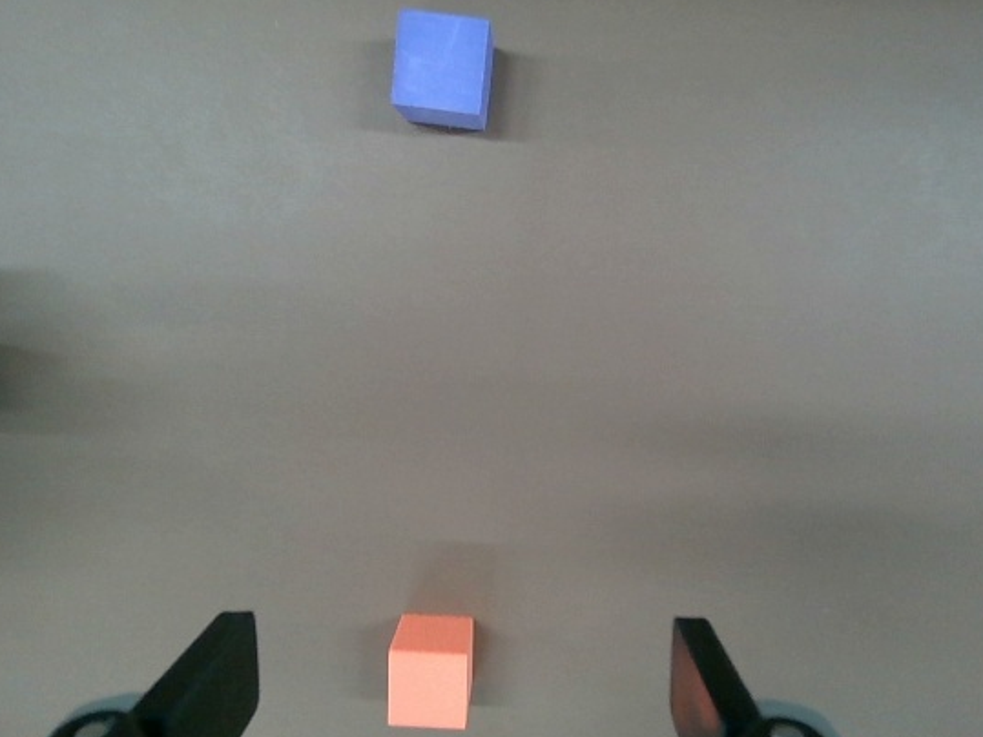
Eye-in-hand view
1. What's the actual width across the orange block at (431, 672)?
64 millimeters.
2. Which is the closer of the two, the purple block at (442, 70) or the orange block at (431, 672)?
The purple block.
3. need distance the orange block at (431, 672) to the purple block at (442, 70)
434 millimeters.
